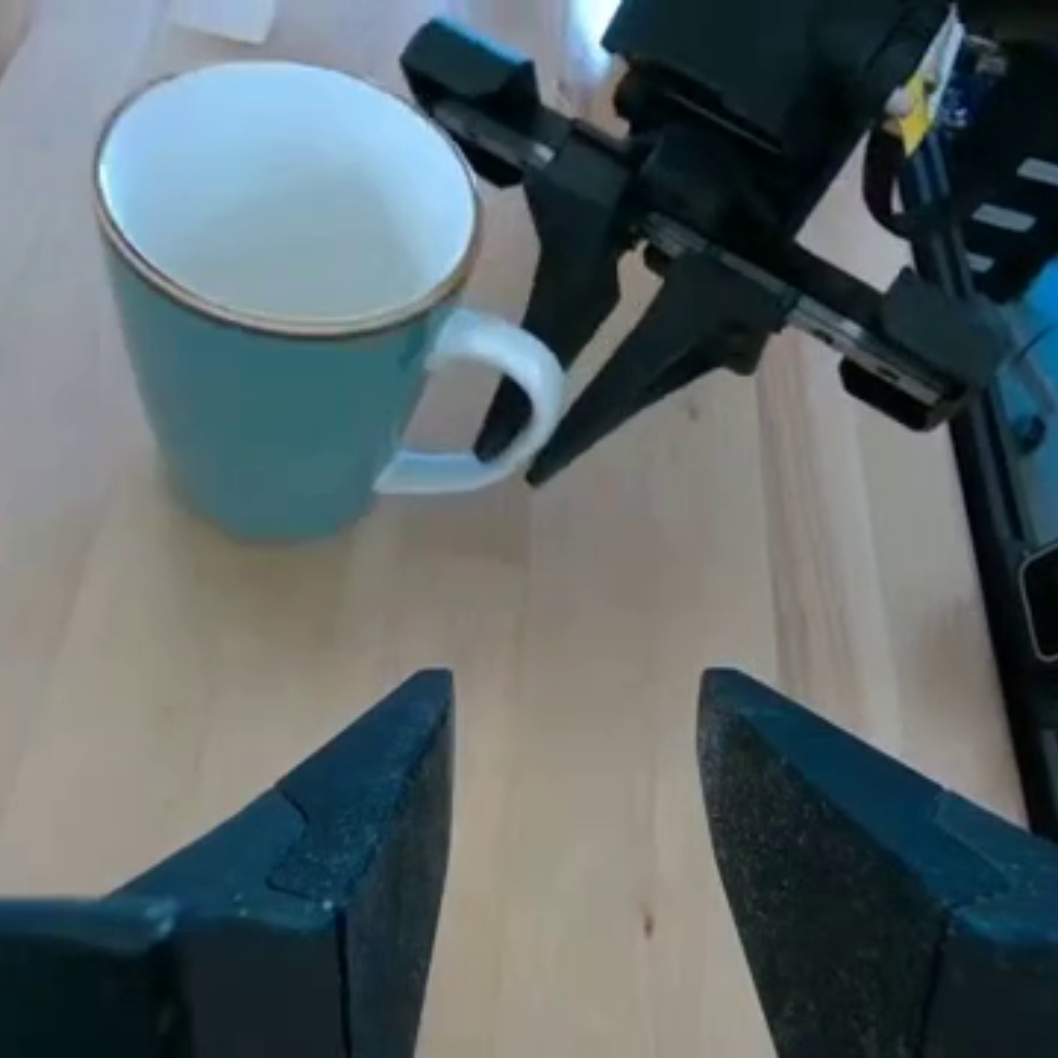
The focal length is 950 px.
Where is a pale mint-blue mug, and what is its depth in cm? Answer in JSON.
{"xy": [289, 216], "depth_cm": 22.9}
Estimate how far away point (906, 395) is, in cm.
27.3
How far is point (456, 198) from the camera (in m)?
0.23
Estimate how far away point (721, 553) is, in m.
0.36
